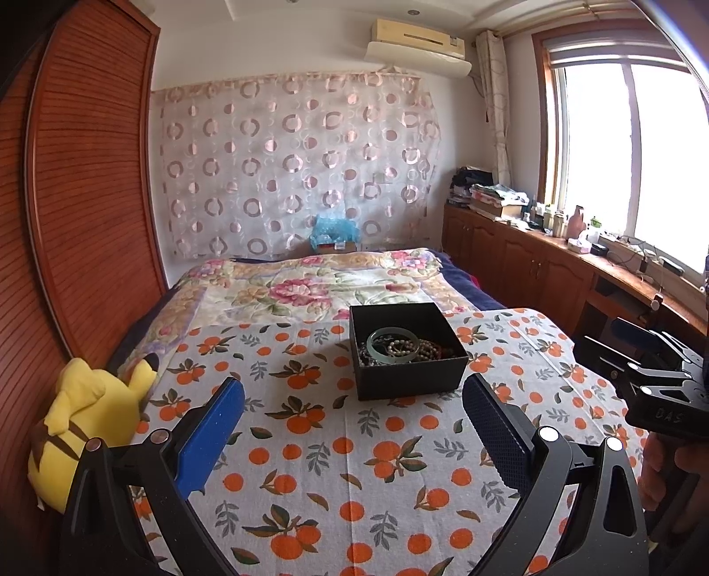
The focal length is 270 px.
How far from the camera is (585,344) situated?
0.129m

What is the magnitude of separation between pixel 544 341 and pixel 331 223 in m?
1.917

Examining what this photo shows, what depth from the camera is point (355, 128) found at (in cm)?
179.4

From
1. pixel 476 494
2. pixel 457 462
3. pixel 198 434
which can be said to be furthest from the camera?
pixel 457 462

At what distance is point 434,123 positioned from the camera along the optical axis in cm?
184.9

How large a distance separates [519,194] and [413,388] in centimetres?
187.1

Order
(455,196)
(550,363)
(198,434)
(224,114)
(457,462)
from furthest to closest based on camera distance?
(455,196) → (224,114) → (550,363) → (457,462) → (198,434)

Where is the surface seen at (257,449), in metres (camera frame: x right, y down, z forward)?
(-0.100, 0.153, 0.239)

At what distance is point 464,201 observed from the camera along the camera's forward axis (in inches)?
79.49

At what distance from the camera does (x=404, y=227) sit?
87.36 inches

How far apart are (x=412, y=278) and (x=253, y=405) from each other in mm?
1147

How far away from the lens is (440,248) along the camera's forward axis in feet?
7.792

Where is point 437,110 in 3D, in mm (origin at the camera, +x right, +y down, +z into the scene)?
(699, -1607, 1809)

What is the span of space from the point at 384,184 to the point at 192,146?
1.567 meters

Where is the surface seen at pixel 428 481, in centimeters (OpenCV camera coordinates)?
(7.0, 17.1, 21.1)

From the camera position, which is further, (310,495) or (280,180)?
(280,180)

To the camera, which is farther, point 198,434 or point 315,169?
point 315,169

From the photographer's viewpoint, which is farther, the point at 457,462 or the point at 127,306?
the point at 127,306

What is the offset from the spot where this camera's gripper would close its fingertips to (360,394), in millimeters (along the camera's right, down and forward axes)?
(7, 71, 168)

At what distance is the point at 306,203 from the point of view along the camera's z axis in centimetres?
201.5

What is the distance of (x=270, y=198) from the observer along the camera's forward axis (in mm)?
1921

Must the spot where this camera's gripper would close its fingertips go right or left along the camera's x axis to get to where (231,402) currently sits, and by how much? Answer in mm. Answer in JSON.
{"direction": "left", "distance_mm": 48}

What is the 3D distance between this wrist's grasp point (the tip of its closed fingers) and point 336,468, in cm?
16.0

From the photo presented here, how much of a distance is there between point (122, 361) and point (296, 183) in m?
1.727

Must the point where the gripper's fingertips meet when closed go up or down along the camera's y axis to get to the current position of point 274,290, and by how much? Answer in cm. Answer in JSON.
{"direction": "up", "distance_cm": 8.4}

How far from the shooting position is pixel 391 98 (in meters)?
1.706

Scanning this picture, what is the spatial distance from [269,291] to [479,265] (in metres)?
1.504
